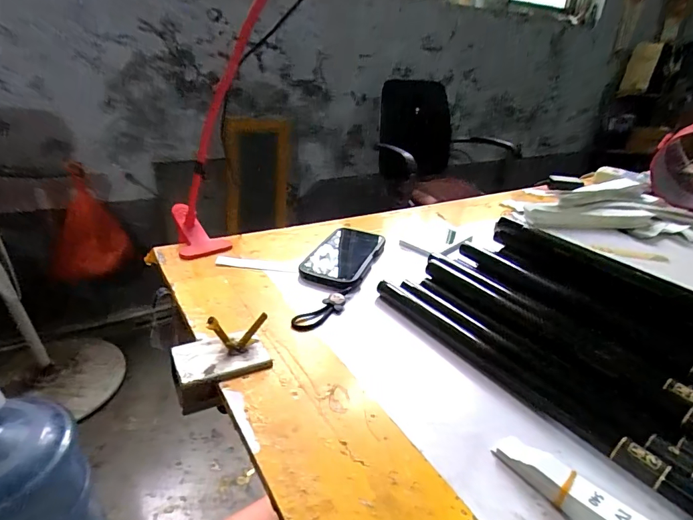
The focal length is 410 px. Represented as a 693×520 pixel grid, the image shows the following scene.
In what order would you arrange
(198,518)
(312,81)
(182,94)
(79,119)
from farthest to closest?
(312,81)
(182,94)
(79,119)
(198,518)

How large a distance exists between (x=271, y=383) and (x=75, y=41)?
4.376 feet

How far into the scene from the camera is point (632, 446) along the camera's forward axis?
0.311m

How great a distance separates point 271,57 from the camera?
160.3 cm

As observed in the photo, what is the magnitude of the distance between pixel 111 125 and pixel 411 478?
1444 mm

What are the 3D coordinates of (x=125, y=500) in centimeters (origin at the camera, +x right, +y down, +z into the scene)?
(-55.3, 60.0, 102.2)

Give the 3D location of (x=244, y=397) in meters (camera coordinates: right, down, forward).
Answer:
(-0.087, 0.118, 0.351)

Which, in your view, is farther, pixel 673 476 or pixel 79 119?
pixel 79 119

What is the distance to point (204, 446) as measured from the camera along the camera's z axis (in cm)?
110.8

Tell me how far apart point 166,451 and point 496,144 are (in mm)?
1721

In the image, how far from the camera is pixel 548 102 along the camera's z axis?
218.3 centimetres

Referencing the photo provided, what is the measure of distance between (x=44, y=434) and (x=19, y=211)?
2.792ft

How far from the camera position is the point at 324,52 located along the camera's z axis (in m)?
1.600

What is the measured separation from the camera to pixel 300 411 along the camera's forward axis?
0.342 meters

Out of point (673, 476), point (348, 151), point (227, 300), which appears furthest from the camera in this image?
point (348, 151)

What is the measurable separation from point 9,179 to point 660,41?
2.948 meters

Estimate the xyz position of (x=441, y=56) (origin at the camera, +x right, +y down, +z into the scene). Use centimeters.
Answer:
(43.0, -91.9, 186.6)

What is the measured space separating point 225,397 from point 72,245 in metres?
1.307

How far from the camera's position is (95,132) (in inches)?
51.58

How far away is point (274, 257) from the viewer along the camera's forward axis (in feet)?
1.909

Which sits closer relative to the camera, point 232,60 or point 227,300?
point 227,300

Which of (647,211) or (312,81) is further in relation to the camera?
(312,81)

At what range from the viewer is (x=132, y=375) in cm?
131.3
